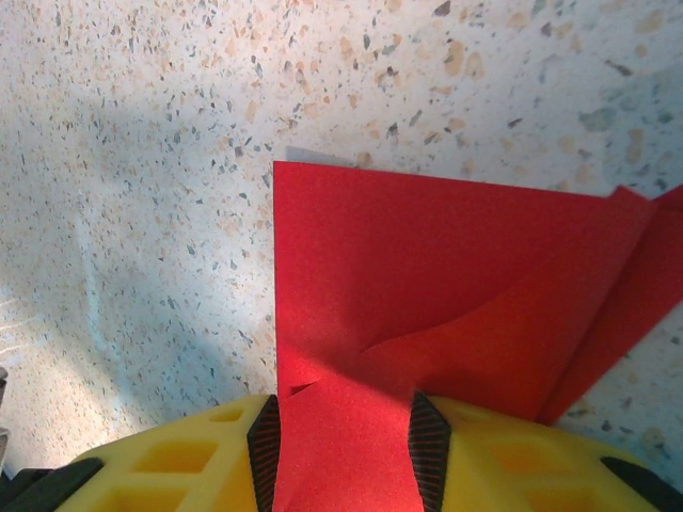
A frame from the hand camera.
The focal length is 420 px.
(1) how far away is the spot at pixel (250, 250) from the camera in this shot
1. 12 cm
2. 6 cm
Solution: 1
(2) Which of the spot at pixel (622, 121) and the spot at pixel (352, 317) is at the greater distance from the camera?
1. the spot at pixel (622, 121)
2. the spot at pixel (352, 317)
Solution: 2
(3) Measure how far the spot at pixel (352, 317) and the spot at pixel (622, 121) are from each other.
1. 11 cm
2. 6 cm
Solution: 2
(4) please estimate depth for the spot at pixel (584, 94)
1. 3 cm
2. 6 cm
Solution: 2
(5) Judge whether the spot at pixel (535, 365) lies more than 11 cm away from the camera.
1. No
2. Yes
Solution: 1
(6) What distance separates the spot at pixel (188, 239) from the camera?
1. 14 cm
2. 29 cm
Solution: 1
